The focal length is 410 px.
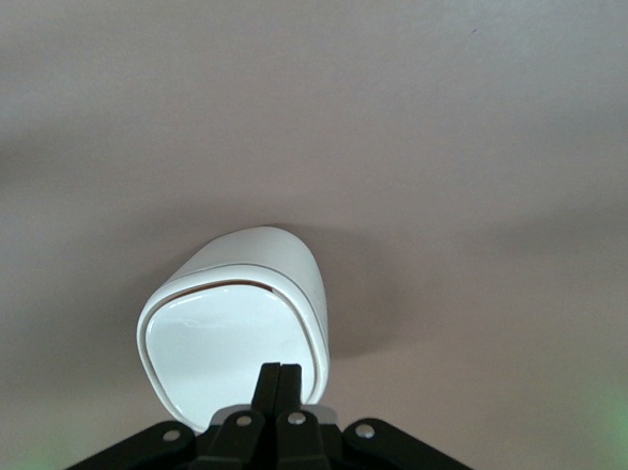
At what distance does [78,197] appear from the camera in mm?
390

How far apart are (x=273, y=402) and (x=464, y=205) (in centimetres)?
30.7

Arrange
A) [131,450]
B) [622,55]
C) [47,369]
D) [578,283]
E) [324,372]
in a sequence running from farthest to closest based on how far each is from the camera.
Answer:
[47,369] → [578,283] → [622,55] → [324,372] → [131,450]

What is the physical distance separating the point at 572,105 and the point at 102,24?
406mm

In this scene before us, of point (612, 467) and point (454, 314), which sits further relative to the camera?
point (612, 467)

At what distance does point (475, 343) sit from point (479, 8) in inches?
12.18

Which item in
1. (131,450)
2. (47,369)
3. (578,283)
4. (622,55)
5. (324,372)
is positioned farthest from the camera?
(47,369)

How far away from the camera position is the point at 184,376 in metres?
0.285

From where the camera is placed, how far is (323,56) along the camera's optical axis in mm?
346

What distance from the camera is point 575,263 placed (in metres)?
0.391

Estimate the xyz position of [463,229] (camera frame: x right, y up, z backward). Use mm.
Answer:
(140, 5, -385)

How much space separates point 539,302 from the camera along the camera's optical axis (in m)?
0.404

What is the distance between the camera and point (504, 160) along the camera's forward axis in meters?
0.366

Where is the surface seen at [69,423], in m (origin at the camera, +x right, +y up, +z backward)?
(-0.285, -0.220, -0.472)

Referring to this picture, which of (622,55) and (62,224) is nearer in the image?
(622,55)

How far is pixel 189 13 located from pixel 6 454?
1.782 feet

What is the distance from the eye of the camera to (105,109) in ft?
1.199

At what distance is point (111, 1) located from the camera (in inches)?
13.38

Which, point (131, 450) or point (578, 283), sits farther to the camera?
point (578, 283)

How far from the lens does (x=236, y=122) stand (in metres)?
0.365

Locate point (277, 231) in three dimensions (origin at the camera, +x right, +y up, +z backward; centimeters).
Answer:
(-3.3, 0.3, -37.4)

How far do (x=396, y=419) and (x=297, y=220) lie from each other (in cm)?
24.9

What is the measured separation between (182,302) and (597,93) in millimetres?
372
